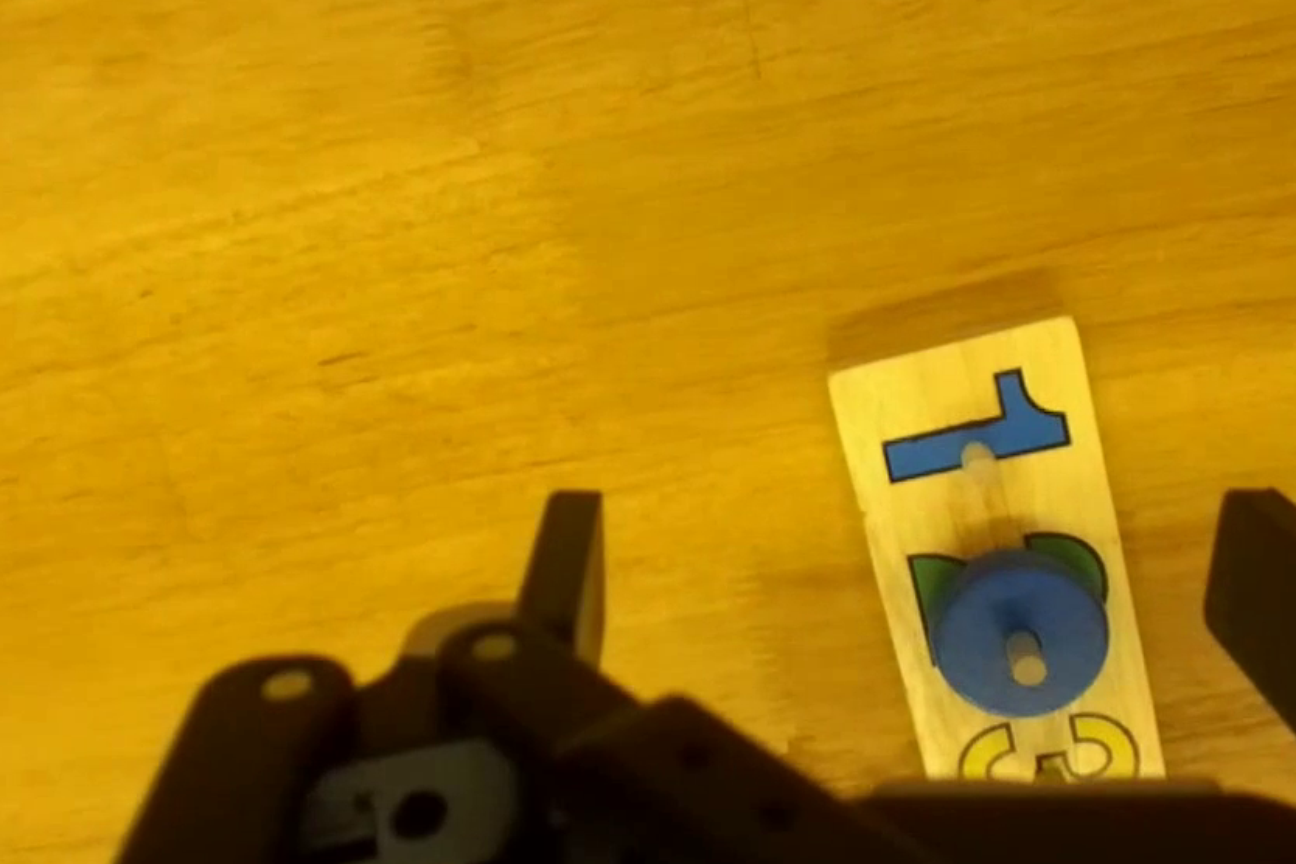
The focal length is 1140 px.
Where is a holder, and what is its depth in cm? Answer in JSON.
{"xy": [905, 387], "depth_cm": 24.6}
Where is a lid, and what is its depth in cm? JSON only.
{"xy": [982, 634], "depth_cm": 24.6}
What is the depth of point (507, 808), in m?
0.113
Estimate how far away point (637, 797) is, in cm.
8.6
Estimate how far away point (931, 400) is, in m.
0.246
